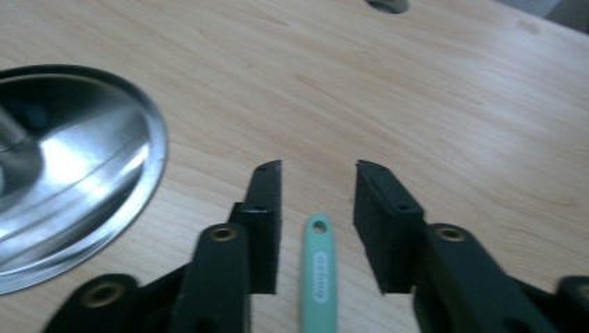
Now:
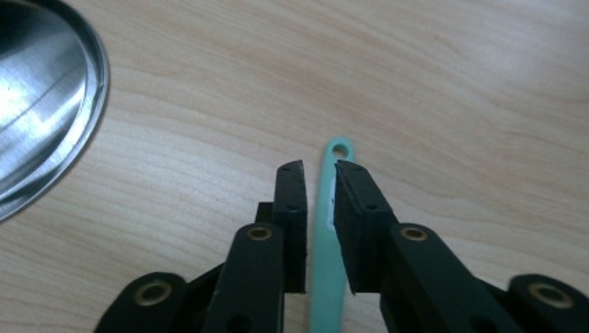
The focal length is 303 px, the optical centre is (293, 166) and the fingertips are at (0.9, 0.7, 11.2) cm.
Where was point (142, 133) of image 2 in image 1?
[191, 204]
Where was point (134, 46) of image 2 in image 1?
[190, 127]
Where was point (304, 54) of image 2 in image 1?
[333, 146]
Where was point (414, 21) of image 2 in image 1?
[423, 125]
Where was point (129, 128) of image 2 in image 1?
[180, 198]
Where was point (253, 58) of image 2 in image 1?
[290, 146]
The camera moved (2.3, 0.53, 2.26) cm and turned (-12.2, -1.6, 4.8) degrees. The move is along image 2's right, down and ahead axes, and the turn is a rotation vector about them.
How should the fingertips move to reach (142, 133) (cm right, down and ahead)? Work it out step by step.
Match in image 1: (191, 204)
Lens distortion: small
With the camera's turn undone = (191, 204) rotated by (12.2, 1.6, -4.8) degrees = (202, 147)
Shift in x = 202 - 142 = 60 px
Pixels from centre = 202 - 293 = -91 px
Depth = (focal length * move right - pixels from centre * move ahead) / shift = (303 * 2.3 - (-91) * 2.26) / 60 = (696.9 - (-205.66)) / 60 = 902.56 / 60 = 15.0 cm
Right of the camera = (x - centre x) * depth / focal length = (142 - 293) * 15.0 / 303 = -7.5 cm
Down from the camera = (y - centre y) * depth / focal length = (133 - 166) * 15.0 / 303 = -1.6 cm
From the fingertips = (right, down, depth) - fingertips = (-7.5, -1.6, 15.0) - (0.9, 0.7, 11.2) = (-8.4, -2.3, 3.8) cm
Between the fingers? no
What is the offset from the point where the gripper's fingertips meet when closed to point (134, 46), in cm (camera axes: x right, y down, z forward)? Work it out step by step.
Match in image 1: (190, 127)
Lens distortion: small
With the camera's turn undone = (190, 127) rotated by (12.2, 1.6, -4.8) degrees = (189, 68)
Shift in x = 189 - 134 = 55 px
Pixels from centre = 189 - 293 = -104 px
Depth = (focal length * move right - pixels from centre * move ahead) / shift = (303 * 2.3 - (-104) * 2.26) / 55 = (696.9 - (-235.04)) / 55 = 931.94 / 55 = 16.9 cm
Right of the camera: about -9.0 cm
Down from the camera: about -6.8 cm
From the fingertips = (right, down, depth) - fingertips = (-9.0, -6.8, 16.9) - (0.9, 0.7, 11.2) = (-9.9, -7.5, 5.7) cm
Between the fingers? no
